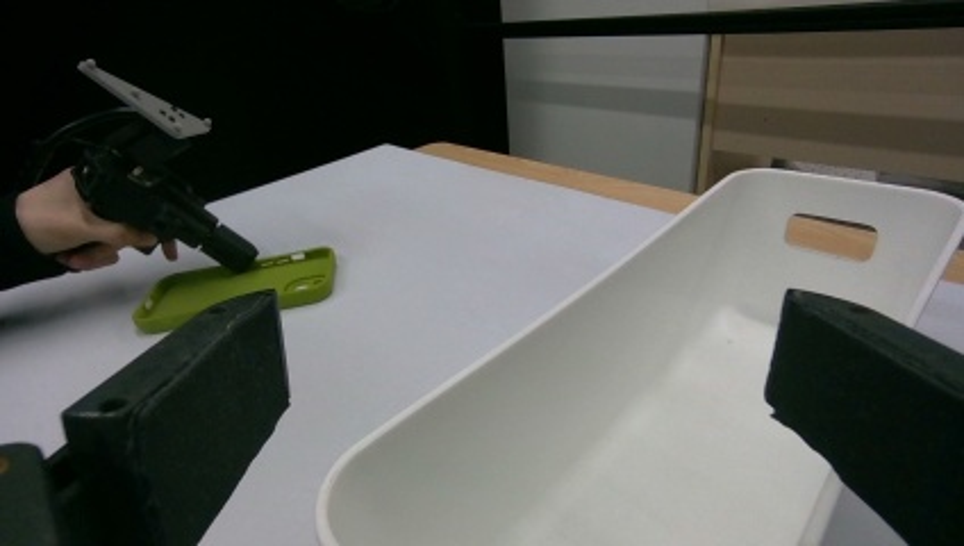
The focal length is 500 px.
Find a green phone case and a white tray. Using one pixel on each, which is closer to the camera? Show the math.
Green phone case: pixel (296, 274), depth ≈ 42.0 cm
White tray: pixel (601, 437), depth ≈ 23.5 cm
Depths: 23.5 < 42.0
Closer to the camera: white tray
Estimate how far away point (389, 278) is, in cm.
40.5
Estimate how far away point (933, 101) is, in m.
1.07
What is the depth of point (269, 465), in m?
0.25
